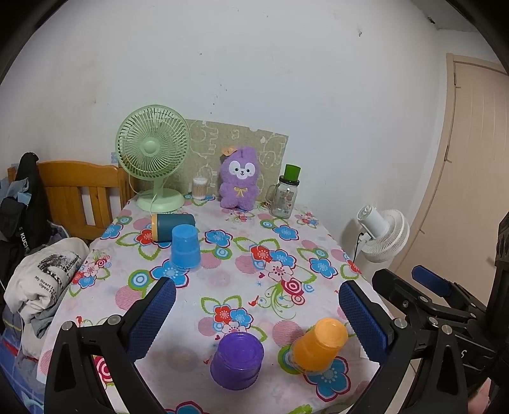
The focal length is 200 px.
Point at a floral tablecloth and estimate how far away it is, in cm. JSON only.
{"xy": [286, 254], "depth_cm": 50.8}
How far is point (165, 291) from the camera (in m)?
0.10
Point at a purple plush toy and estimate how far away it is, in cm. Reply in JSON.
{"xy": [240, 182], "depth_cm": 65.4}
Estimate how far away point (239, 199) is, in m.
0.67
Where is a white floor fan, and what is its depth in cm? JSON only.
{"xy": [385, 235], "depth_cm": 77.0}
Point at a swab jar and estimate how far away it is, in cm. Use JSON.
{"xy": [199, 188], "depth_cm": 68.7}
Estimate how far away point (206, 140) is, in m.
0.66
